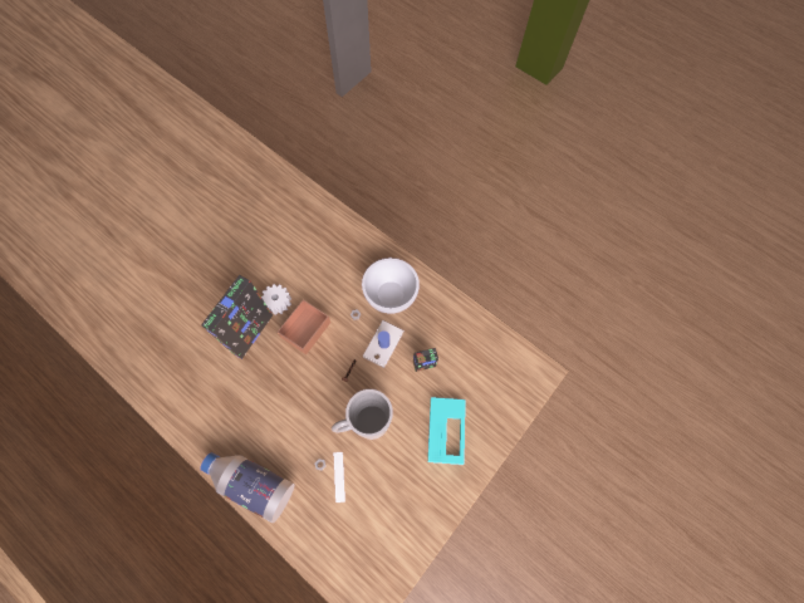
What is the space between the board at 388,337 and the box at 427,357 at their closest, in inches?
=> 1.5
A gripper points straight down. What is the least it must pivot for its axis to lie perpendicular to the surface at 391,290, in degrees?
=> 0
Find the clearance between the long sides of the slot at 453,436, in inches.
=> 0.9
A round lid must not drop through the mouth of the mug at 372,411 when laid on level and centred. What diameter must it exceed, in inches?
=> 2.5
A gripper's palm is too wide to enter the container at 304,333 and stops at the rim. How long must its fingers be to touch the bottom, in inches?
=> 1.2
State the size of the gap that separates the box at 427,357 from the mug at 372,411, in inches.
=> 3.1
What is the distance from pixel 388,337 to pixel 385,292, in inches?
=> 4.4
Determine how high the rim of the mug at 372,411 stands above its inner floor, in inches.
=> 3.5
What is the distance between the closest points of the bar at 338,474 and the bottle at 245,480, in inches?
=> 2.5
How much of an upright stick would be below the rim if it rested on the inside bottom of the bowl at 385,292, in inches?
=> 1.8
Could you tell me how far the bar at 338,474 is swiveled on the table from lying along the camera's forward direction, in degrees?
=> 8
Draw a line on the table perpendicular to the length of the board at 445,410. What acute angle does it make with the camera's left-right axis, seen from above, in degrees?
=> 2
